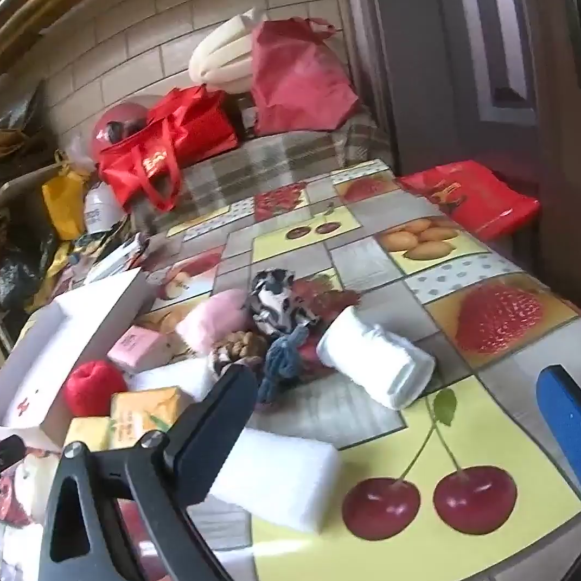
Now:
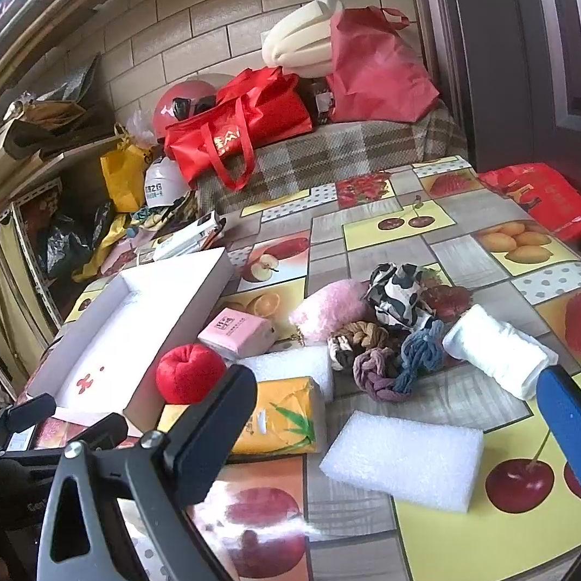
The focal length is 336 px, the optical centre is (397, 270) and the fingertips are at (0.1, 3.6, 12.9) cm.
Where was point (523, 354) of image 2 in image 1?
[387, 358]
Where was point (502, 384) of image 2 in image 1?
[369, 392]
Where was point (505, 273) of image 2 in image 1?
[399, 272]
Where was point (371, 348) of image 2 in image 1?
[244, 357]
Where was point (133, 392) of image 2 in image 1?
[49, 408]
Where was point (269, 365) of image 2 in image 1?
[155, 377]
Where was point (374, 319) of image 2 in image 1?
[254, 328]
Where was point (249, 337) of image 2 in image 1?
[146, 352]
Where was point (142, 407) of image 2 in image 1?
[56, 421]
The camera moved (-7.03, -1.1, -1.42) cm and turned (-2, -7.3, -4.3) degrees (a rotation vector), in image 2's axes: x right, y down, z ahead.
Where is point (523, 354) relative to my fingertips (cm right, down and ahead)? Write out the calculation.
In image 1: (387, 358)
Lens distortion: too large to triangulate
Depth by eye ≈ 21.0 cm
Right of the camera ≈ 8.5 cm
Down from the camera ≈ 5.7 cm
From the fingertips = (right, down, depth) − fingertips = (8.5, 5.7, 21.0) − (0.1, 3.6, 12.9) = (8.4, 2.1, 8.1) cm
Is that point where the fingertips would close? no
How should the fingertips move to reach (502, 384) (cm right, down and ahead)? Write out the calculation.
In image 1: (369, 392)
Lens distortion: too large to triangulate
Depth by eye ≈ 21.9 cm
Right of the camera ≈ 7.4 cm
Down from the camera ≈ 8.0 cm
From the fingertips = (right, down, depth) − fingertips = (7.4, 8.0, 21.9) − (0.1, 3.6, 12.9) = (7.3, 4.4, 9.0) cm
Is that point where the fingertips would close? no
